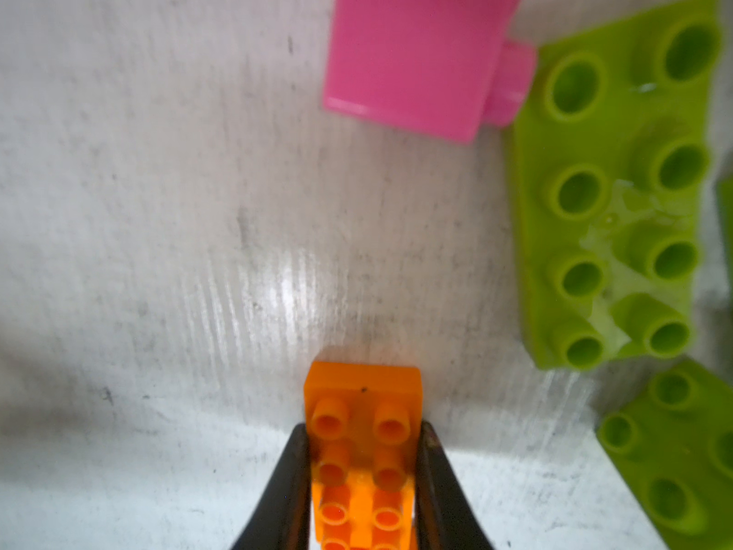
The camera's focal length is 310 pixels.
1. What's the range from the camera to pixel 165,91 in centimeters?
Its depth is about 6.9 centimetres.
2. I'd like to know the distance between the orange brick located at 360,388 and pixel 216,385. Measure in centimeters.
5.0 centimetres
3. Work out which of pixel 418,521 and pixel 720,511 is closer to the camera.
It's pixel 720,511.
